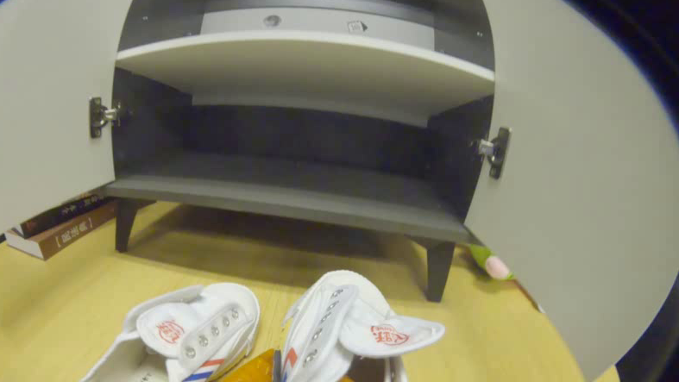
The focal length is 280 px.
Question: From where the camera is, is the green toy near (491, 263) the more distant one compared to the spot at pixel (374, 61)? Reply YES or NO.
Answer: YES.

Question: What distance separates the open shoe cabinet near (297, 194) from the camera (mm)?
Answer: Approx. 319 mm.

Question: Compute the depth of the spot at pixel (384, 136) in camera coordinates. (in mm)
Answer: Approx. 540 mm.

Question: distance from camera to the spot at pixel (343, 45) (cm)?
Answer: Approx. 25.4 cm.

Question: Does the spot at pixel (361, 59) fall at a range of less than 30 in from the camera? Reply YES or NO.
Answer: YES.

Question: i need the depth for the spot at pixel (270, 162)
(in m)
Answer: Approx. 0.481 m.

